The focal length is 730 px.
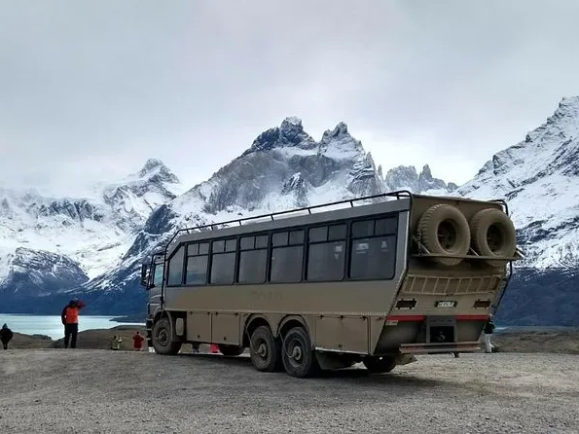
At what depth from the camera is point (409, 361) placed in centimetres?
1783

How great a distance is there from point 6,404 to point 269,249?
7344mm

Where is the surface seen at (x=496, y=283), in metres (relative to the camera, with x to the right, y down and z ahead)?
(4.71, 1.52, 16.48)

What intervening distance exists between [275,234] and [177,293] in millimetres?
5784

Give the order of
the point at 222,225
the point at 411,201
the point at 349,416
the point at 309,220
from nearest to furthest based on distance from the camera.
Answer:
1. the point at 349,416
2. the point at 411,201
3. the point at 309,220
4. the point at 222,225

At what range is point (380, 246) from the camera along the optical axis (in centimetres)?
1540

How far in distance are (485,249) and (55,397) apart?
9483 millimetres

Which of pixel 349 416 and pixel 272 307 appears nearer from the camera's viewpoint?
pixel 349 416

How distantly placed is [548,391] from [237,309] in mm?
8302

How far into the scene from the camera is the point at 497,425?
430 inches

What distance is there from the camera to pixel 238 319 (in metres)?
19.7

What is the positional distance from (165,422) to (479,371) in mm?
10796

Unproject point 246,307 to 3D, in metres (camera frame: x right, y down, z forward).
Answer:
(-1.14, 2.40, 19.33)

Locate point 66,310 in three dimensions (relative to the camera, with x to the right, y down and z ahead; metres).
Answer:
(-8.79, 3.71, 28.70)

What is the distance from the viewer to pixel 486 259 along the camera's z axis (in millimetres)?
15644

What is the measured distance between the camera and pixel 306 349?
17.0m

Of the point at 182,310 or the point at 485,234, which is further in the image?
the point at 182,310

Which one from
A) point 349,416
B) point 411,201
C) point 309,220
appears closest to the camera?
point 349,416

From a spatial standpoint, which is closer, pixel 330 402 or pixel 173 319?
pixel 330 402

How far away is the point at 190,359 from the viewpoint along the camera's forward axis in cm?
2187

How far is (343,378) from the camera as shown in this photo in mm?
17322

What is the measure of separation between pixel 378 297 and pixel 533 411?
13.2 ft

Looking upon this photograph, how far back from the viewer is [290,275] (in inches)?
703
